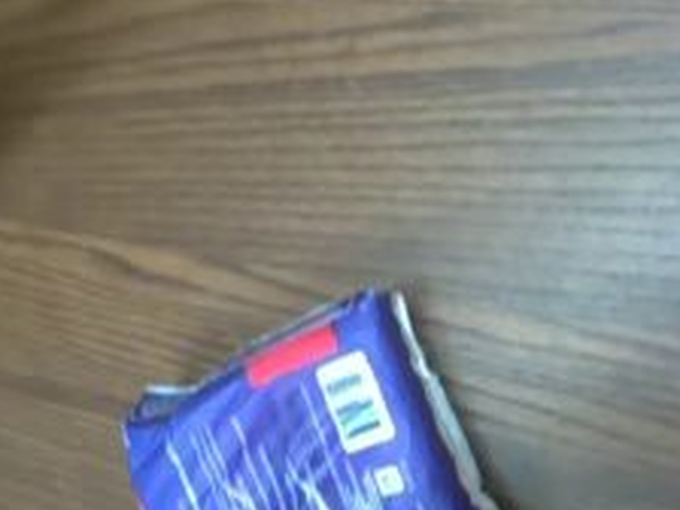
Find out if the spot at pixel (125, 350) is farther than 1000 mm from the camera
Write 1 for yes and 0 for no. 0
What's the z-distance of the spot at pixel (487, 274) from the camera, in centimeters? 41.0
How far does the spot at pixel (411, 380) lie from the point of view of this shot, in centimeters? 36.8
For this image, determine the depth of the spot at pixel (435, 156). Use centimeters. 42.0
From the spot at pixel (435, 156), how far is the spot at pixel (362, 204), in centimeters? 3.7
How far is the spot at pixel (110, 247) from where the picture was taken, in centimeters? 46.2
